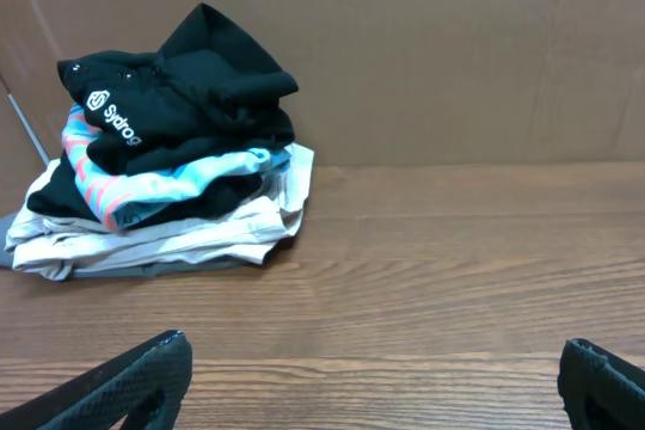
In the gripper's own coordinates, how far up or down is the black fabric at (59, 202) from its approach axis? 65 millimeters down
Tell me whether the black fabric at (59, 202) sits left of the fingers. yes
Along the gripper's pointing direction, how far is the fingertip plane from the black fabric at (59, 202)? 236 millimeters
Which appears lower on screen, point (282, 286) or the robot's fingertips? the robot's fingertips
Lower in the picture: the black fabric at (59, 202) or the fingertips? the fingertips
